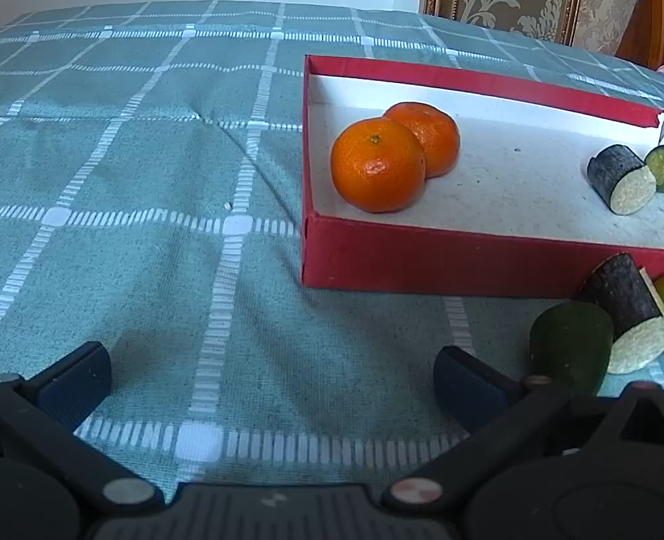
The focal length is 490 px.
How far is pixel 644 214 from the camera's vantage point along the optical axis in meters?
0.266

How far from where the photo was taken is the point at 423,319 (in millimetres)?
184

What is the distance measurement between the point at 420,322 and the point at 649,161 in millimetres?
242

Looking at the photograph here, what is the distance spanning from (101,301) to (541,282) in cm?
17.3

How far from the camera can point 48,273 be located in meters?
0.176

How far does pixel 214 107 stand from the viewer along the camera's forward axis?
302mm

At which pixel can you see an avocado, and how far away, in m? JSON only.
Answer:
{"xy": [571, 355], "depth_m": 0.146}

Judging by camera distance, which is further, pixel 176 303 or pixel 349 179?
pixel 349 179

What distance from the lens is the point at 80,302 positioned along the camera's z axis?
6.58 inches

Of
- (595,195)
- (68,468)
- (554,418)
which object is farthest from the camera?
(595,195)

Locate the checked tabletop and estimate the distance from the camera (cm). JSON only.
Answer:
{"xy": [88, 182], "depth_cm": 22.6}

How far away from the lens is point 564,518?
0.055 meters

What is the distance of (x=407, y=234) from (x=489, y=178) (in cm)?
12.2

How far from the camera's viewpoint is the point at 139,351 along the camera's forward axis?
0.509 ft

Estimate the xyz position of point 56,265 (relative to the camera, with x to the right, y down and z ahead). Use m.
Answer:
(-0.113, 0.000, 0.180)

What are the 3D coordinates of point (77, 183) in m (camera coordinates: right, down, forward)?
(-0.129, -0.043, 0.224)

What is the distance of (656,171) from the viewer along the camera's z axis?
0.285 m

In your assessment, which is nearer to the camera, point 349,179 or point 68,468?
point 68,468

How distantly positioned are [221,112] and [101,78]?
126 millimetres
